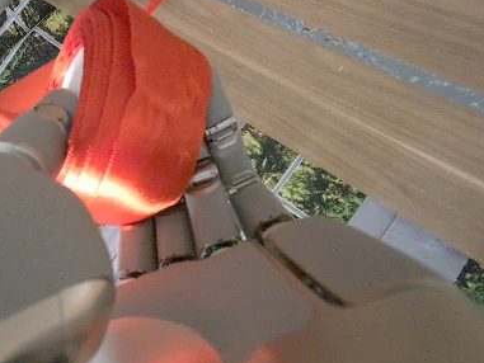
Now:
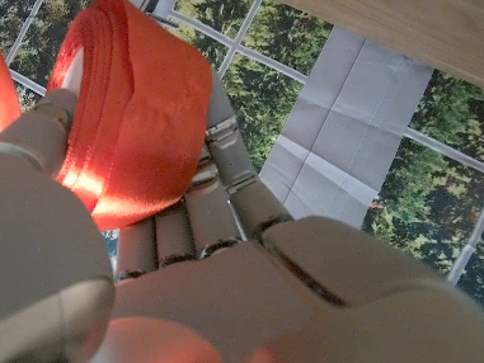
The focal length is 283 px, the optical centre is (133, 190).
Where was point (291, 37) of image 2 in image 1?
[325, 198]
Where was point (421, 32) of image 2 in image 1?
[447, 228]
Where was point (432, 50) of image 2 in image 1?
[462, 244]
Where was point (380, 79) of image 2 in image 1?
[410, 254]
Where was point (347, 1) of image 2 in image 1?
[375, 186]
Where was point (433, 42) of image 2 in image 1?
[461, 239]
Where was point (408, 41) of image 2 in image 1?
[437, 230]
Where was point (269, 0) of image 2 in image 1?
[308, 163]
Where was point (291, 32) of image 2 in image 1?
[325, 193]
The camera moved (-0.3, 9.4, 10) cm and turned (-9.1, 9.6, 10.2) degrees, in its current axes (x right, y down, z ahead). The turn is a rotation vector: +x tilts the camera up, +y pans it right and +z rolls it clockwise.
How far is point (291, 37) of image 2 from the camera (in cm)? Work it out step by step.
In image 1: (325, 198)
Lens distortion: small, but non-square pixels can throw off triangulation
Depth ≈ 43.1 cm
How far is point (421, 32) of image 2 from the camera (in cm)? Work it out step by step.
In image 1: (447, 228)
Lens distortion: small, but non-square pixels can throw off triangulation
Depth ≈ 36.4 cm
